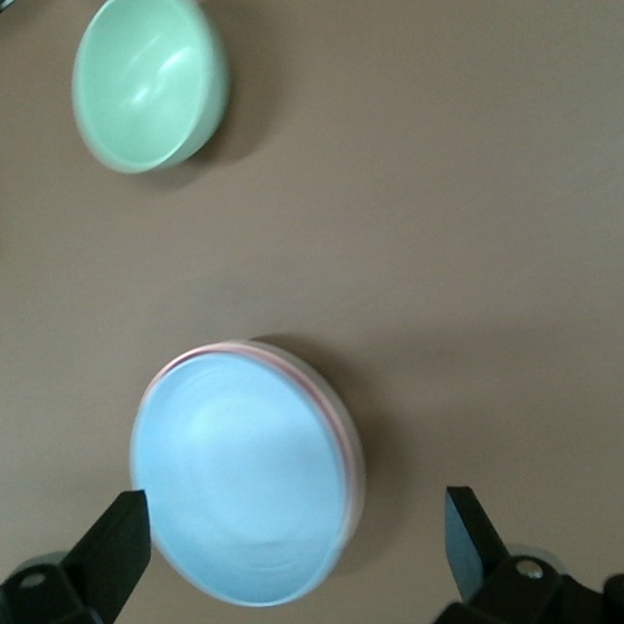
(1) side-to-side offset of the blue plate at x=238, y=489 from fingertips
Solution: left 61 millimeters
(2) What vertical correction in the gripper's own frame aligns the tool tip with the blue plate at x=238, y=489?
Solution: down 108 millimeters
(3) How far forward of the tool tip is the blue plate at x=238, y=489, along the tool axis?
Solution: approximately 227 millimeters
